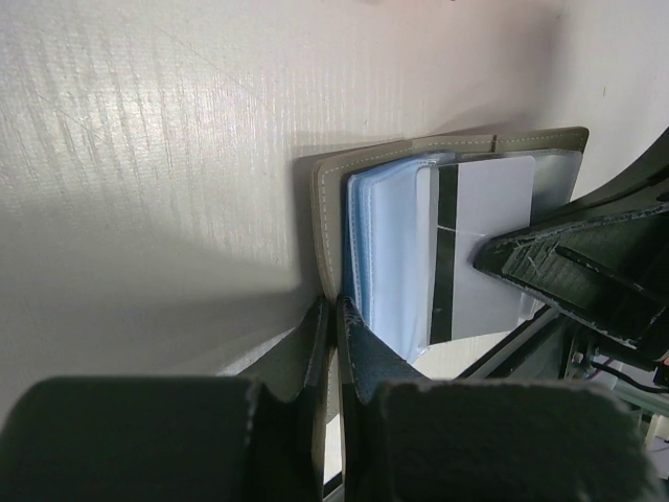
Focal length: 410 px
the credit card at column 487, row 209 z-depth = 17.0 cm
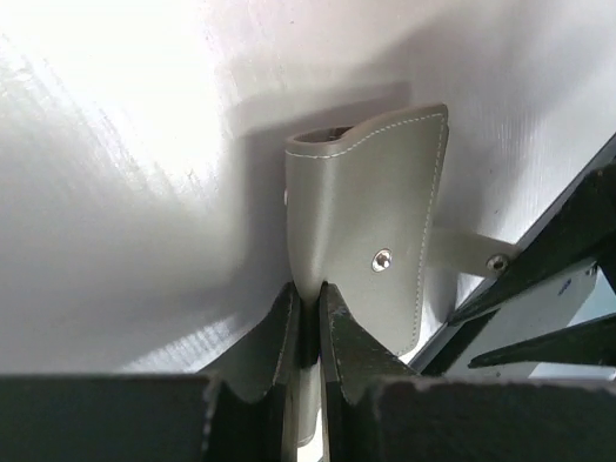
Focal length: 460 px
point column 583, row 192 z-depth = 17.3 cm
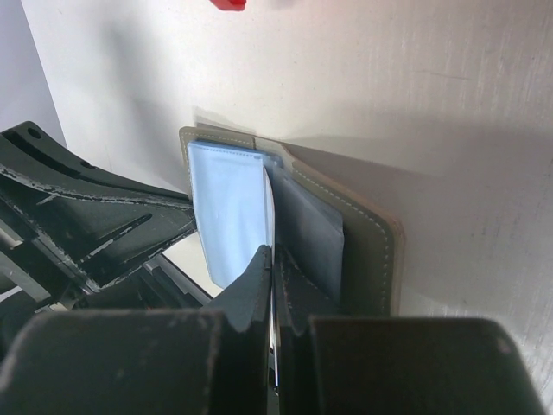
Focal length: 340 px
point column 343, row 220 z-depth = 13.5 cm
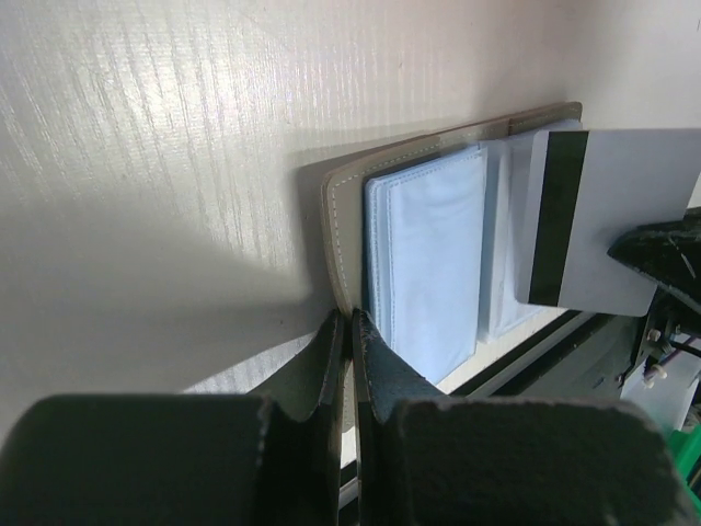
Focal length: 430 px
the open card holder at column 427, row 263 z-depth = 15.4 cm
